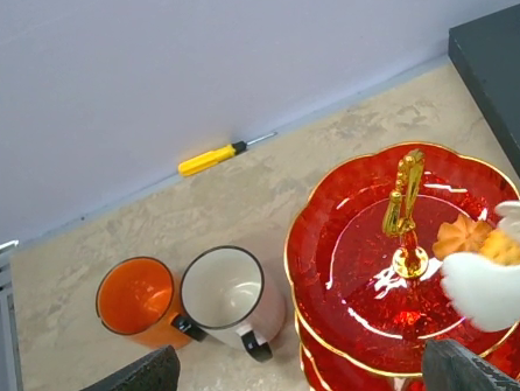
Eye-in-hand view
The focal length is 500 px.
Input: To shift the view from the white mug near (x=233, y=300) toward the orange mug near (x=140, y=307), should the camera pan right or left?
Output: left
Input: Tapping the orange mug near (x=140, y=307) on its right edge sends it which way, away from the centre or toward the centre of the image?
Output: away from the centre
